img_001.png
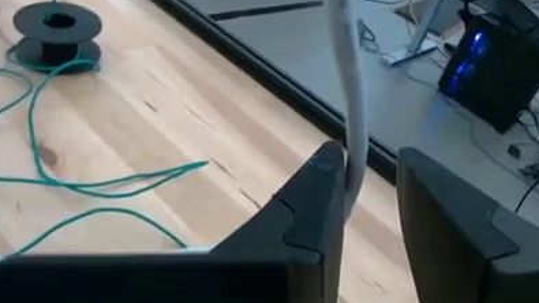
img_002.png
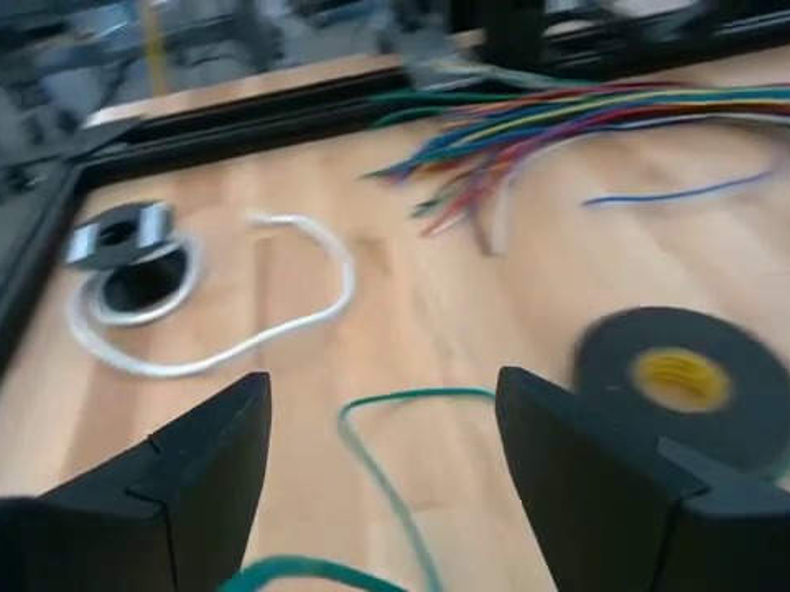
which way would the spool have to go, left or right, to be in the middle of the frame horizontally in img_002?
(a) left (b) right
a
